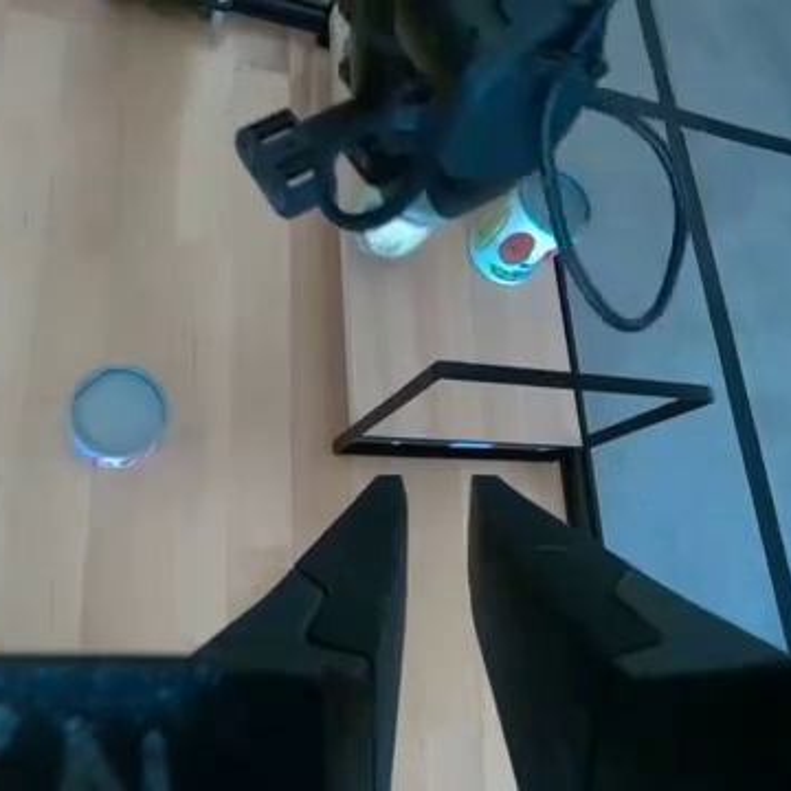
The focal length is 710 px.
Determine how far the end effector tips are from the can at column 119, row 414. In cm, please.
40.5 cm
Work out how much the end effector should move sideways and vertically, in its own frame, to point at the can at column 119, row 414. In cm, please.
left by 16.9 cm, down by 12.7 cm
